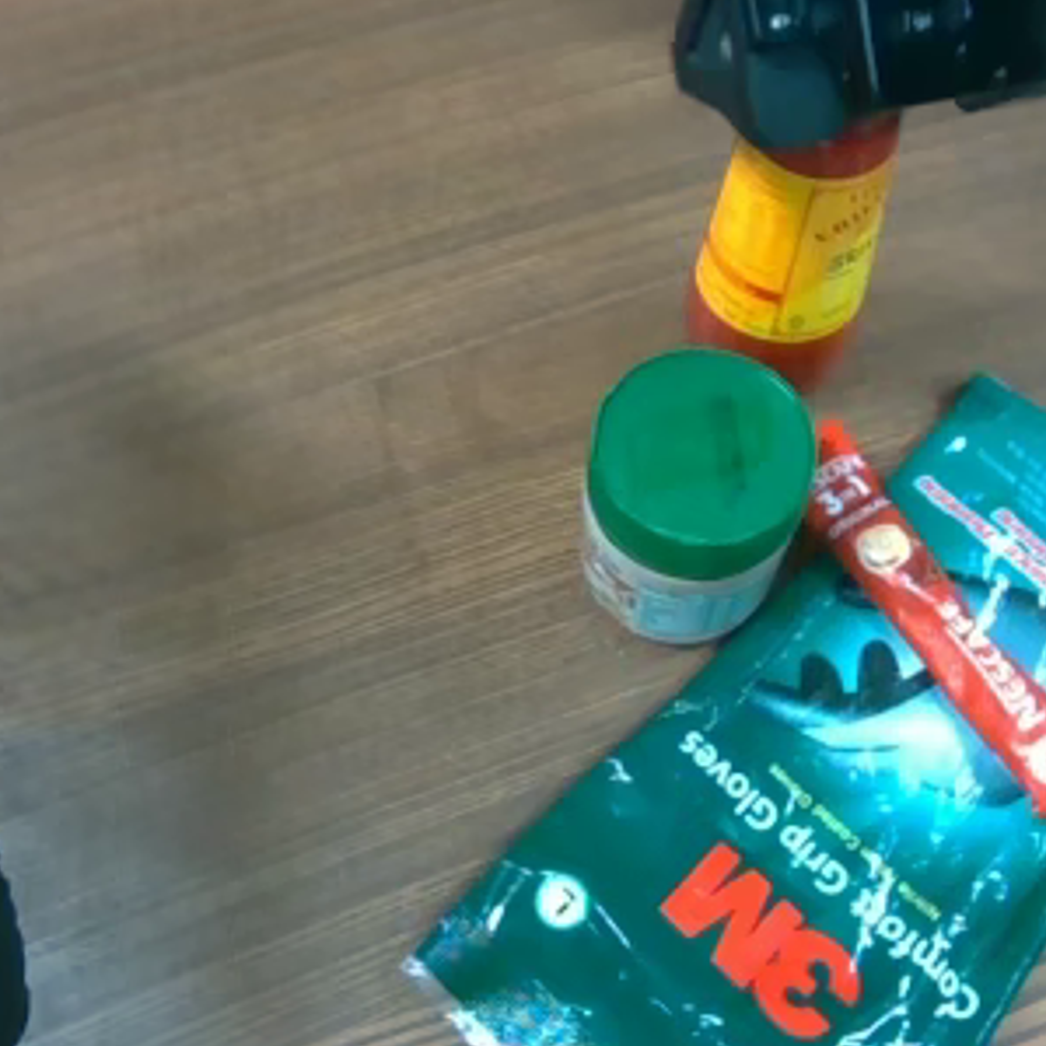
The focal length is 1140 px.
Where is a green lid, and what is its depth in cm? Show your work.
Location: (697, 467)
Edges: (701, 351), (701, 578)
Span in the image = 578 − 351 = 227 px
Real span ≈ 6.8 cm
Distance from the camera = focal length × real span ÷ span in the image = 1140 × 6.8 ÷ 227 = 34.1 cm
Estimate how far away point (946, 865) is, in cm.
34.0
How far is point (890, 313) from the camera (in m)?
0.450
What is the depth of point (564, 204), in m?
0.475
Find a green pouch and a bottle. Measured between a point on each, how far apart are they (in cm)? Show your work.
Green pouch: at (729, 956), depth ≈ 32.6 cm
Bottle: at (785, 264), depth ≈ 35.8 cm
Gap across the image ≈ 20.7 cm
Depth gap = 35.8 − 32.6 = 3.2 cm
Total distance = √(gap across the image² + depth gap²) = √(20.7² + 3.2²) = 20.9 cm
